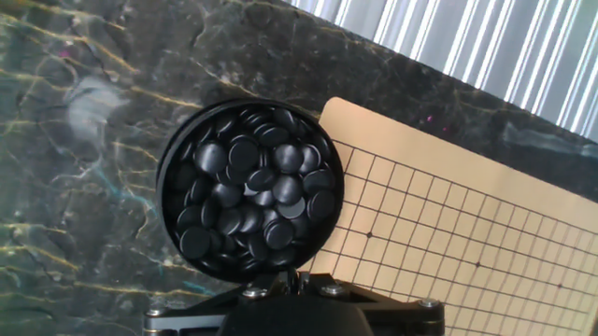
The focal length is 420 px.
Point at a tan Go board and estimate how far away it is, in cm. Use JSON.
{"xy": [460, 232], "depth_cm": 42.3}
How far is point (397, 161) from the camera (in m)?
0.383
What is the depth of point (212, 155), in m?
0.281
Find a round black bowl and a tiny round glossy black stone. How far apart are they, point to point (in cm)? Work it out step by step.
Round black bowl: pixel (234, 106), depth ≈ 27.4 cm
Tiny round glossy black stone: pixel (287, 189), depth ≈ 30.3 cm
Difference in the image plane ≈ 6.5 cm
Depth difference = 30.3 - 27.4 = 2.9 cm
Distance = √(difference in the image plane² + depth difference²) = √(6.5² + 2.9²) = 7.1 cm
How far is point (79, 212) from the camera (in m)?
0.299
